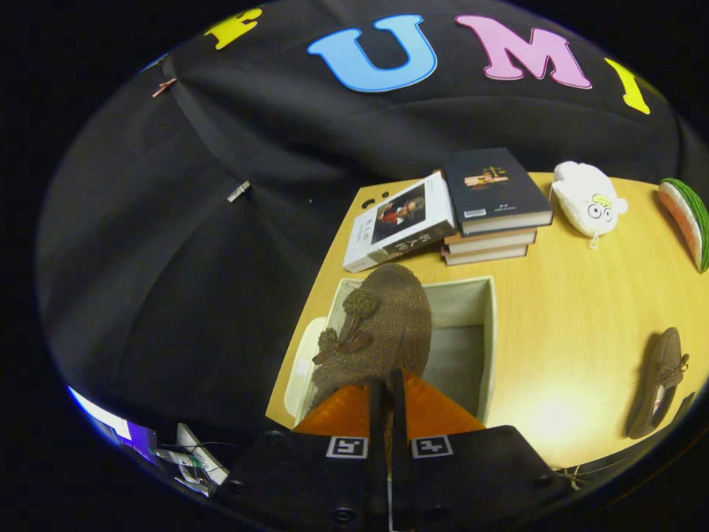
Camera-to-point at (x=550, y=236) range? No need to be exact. ~383 mm.
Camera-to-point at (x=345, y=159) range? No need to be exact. ~760 mm.
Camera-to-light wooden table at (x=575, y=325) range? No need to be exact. ~263 mm.
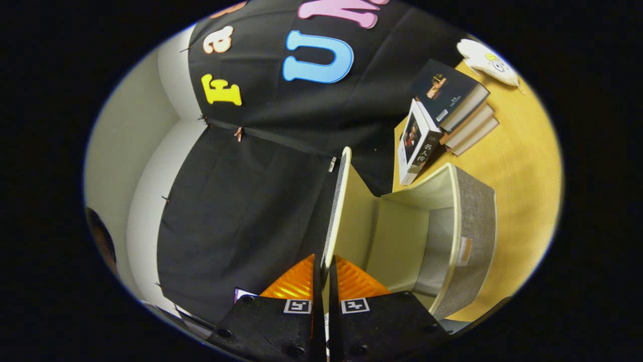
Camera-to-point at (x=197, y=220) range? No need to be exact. ~784 mm.
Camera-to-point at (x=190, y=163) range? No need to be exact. ~890 mm.
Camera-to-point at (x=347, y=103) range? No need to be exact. ~719 mm.
